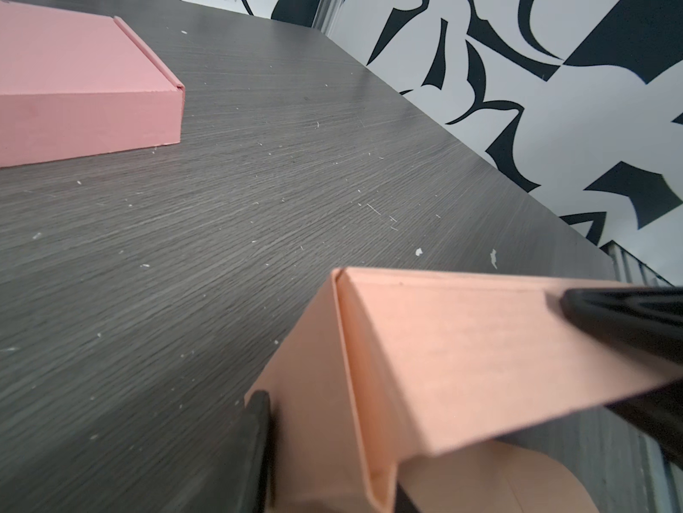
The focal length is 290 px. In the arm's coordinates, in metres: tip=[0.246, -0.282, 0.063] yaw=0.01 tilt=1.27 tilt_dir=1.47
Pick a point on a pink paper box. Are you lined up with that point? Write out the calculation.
Pink paper box: at (11, 84)
Where the gripper would land if lowered straight down: (296, 410)
Offset right in the image ≈ -0.157 m
Offset up in the image ≈ 0.130 m
Image right, in the arm's axes = (cos(yaw), sin(yaw)) = (cos(0.01), sin(0.01)) = (1.000, 0.010)
Image up, in the arm's axes = (-sin(yaw), cos(yaw)) = (-0.010, 1.000)
Move = offset right × image right + offset up × image up = -0.157 × (1.000, 0.010) + 0.130 × (-0.010, 1.000) = (-0.158, 0.128) m
New position = tip + move = (0.246, -0.282) + (-0.158, 0.128) = (0.088, -0.154) m
Length of the move = √((-0.158)² + 0.128²) = 0.203 m
Lined up (within 0.02 m)? 0.203 ≥ 0.02, so no
